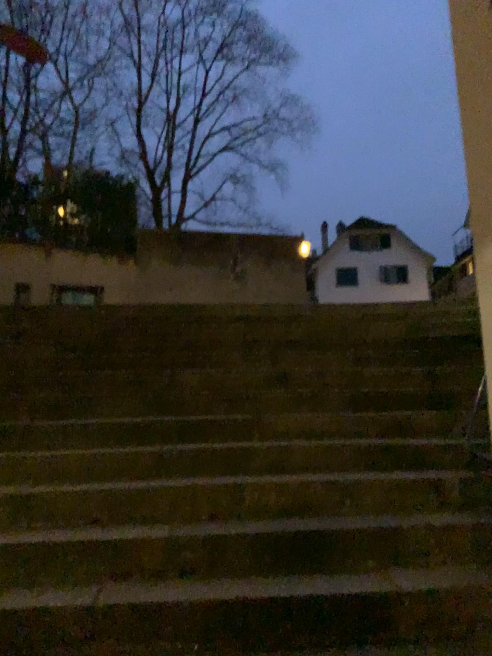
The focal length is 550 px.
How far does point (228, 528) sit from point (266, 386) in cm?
170

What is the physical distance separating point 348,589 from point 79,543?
48.2 inches

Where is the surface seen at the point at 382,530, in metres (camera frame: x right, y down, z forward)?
(0.66, 1.01, 2.66)

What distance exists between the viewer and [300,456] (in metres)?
3.30

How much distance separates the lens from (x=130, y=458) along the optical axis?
3221 mm

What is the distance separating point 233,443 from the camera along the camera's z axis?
3432mm

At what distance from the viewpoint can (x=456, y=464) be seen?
3.12m

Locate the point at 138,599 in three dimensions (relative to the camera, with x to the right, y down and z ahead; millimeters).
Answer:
(-427, 1117, 2207)

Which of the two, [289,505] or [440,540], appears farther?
[289,505]

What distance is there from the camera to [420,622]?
221 cm

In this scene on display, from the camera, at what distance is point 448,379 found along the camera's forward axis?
4.08m

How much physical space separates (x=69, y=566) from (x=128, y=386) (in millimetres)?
1808

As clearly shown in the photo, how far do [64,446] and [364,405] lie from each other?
2.01 metres

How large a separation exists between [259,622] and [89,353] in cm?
302

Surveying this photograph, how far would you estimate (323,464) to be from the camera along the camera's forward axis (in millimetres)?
3213

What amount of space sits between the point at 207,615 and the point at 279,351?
2.89 metres

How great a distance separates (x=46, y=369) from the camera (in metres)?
4.39

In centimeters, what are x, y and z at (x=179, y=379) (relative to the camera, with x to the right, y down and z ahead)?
(-51, 46, 431)

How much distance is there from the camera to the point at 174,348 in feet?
16.2
